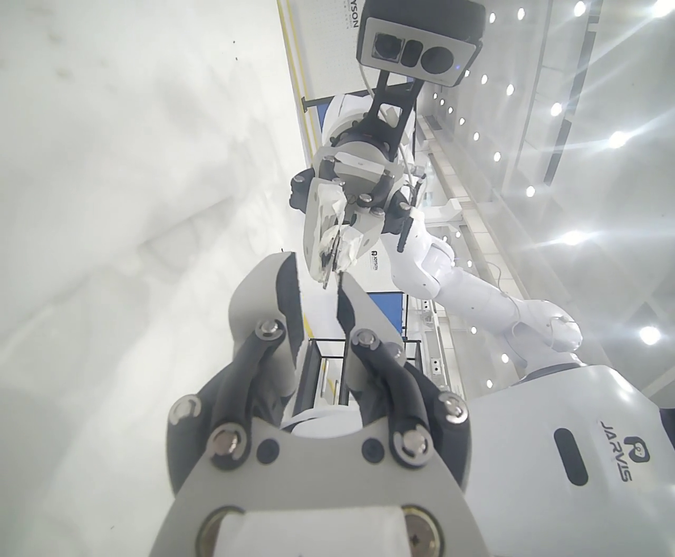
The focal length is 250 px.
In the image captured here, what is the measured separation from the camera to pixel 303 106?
2657mm

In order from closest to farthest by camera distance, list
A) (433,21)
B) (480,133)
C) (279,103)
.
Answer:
(433,21) → (279,103) → (480,133)

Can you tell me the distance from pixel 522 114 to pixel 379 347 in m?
5.980

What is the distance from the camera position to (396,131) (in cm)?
21.3

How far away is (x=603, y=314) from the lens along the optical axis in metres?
3.412

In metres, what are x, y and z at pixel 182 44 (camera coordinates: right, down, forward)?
(-0.123, -0.198, 0.198)

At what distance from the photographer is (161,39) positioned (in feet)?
0.577

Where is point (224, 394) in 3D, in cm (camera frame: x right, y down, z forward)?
(-2.8, 3.2, 6.8)

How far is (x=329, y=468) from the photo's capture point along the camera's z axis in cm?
5.6

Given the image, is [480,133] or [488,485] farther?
[480,133]

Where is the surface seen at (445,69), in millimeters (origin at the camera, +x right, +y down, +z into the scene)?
(69, -123, 141)

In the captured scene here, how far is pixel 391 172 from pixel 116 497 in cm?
28.9

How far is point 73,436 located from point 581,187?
5244 mm

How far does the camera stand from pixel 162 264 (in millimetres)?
185

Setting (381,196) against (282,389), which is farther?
(381,196)

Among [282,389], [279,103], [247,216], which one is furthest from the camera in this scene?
[279,103]

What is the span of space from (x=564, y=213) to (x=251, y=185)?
17.188 ft

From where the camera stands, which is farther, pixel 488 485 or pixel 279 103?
pixel 279 103

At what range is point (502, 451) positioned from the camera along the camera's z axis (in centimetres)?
35.5

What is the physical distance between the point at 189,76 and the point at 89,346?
22.7 centimetres

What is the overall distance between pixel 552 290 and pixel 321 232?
5560mm

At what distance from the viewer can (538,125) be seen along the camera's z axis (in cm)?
387.8

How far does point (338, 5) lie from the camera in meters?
2.018
